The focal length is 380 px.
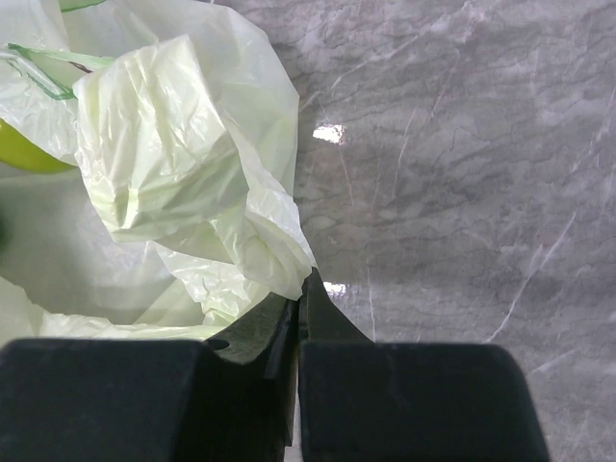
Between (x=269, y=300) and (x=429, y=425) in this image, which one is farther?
(x=269, y=300)

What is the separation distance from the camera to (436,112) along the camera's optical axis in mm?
202

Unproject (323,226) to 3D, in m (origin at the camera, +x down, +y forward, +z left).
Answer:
(-0.001, 0.227, -0.005)

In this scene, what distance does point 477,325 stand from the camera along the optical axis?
20.9 centimetres

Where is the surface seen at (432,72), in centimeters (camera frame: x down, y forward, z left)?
(-8.3, 20.0, -6.2)

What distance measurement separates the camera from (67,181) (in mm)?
279

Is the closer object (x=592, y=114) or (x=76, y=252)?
(x=592, y=114)

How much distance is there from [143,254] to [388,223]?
6.79 inches

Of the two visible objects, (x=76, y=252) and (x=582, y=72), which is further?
(x=76, y=252)

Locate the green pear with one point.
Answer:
(24, 154)

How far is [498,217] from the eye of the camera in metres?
0.200

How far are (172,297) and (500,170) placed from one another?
22.1cm

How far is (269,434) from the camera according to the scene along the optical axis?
2.71 inches

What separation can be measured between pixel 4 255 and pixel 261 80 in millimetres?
267

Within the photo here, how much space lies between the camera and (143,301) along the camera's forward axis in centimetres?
27.2

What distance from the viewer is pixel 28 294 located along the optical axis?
0.305 meters

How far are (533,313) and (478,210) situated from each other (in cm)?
6.2

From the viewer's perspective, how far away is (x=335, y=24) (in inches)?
8.33

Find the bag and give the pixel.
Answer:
(183, 164)
